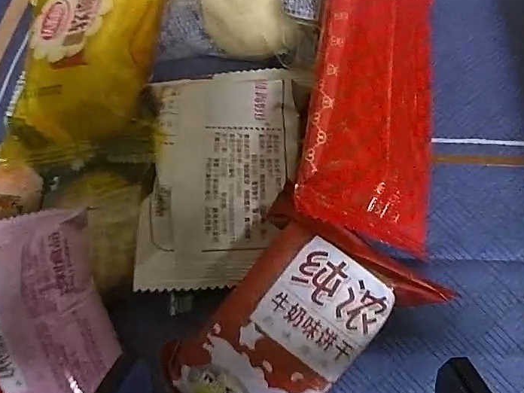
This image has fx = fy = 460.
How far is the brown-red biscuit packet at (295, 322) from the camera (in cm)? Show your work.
True span ≈ 3.8 cm
Edges: (246, 275), (344, 370)
Apparent span = √((344 - 246)² + (370 - 275)²) = 136 px
Distance from the camera = focal length × true span / apparent span = 460 × 3.8 / 136 = 12.9 cm
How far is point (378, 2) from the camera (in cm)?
14.6
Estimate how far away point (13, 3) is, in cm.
27.1
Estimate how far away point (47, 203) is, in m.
0.175
